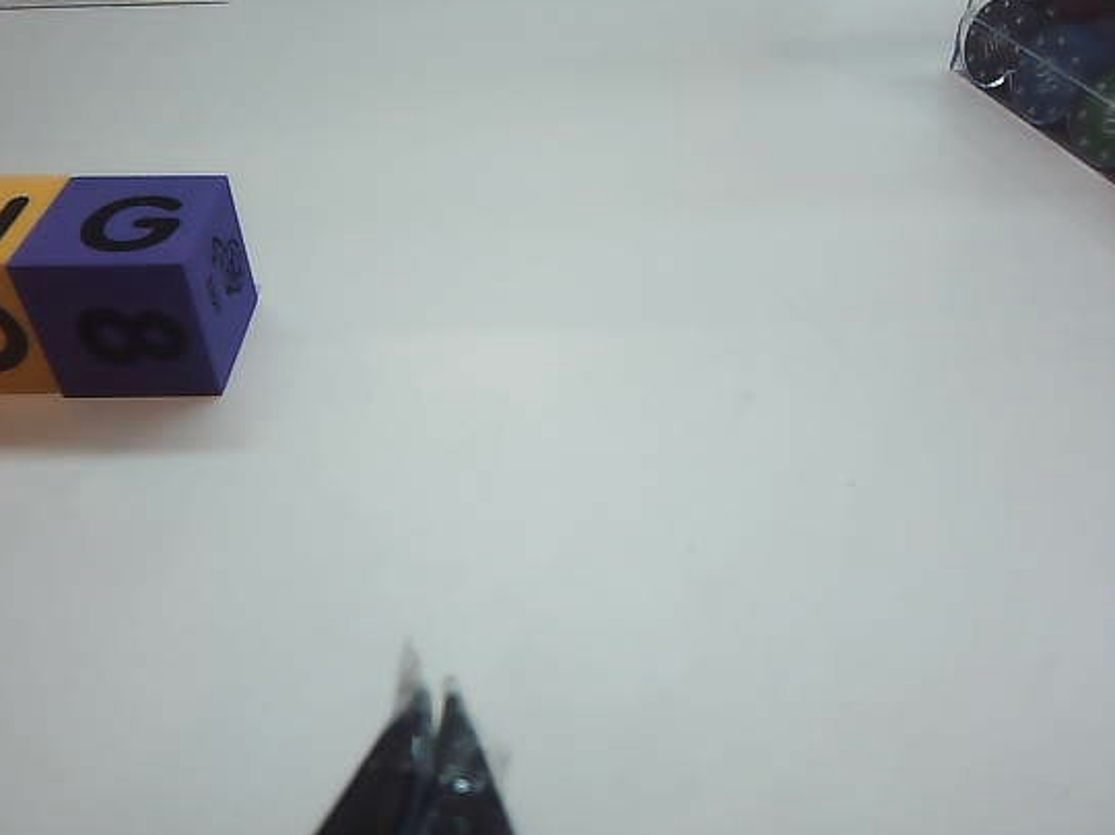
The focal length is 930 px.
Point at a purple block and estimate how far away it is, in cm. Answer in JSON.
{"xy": [130, 273], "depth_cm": 26.8}
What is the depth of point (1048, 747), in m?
0.20
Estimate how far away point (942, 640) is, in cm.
22.6
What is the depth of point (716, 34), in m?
0.52
